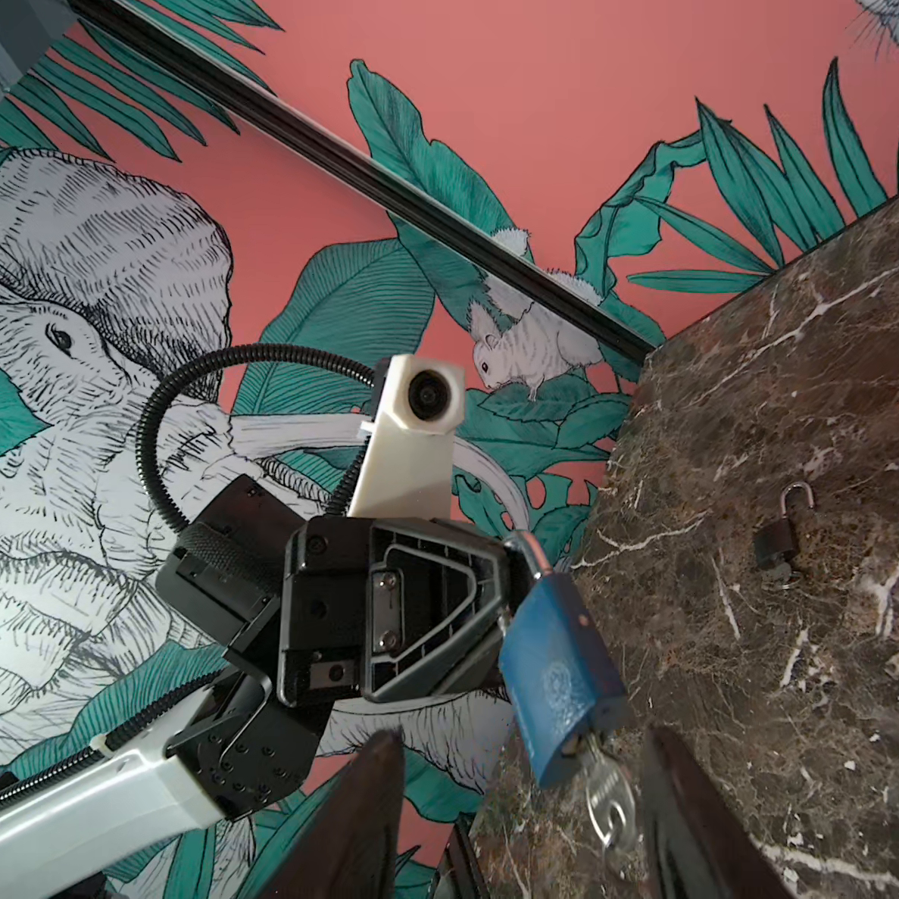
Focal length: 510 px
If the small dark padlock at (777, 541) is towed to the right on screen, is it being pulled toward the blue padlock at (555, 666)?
No.

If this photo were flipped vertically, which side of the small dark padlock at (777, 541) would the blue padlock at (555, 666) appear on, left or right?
Left.

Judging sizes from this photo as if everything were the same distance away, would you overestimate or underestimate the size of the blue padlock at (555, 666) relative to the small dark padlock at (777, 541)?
Overestimate.

